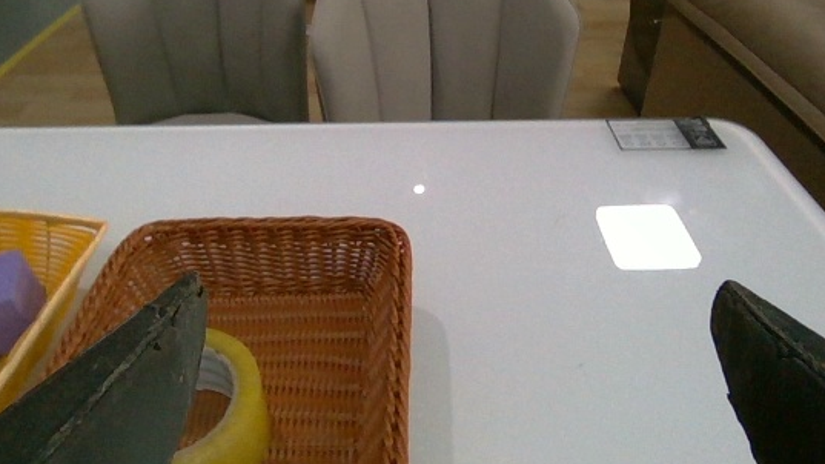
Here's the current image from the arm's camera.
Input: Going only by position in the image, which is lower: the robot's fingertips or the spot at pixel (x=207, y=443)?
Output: the spot at pixel (x=207, y=443)
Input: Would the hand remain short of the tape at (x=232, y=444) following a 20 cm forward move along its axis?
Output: no
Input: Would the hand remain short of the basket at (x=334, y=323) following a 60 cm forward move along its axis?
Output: no
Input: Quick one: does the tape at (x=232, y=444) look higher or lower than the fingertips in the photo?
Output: lower
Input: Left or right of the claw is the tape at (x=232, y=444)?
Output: left
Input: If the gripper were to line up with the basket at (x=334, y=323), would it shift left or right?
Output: left
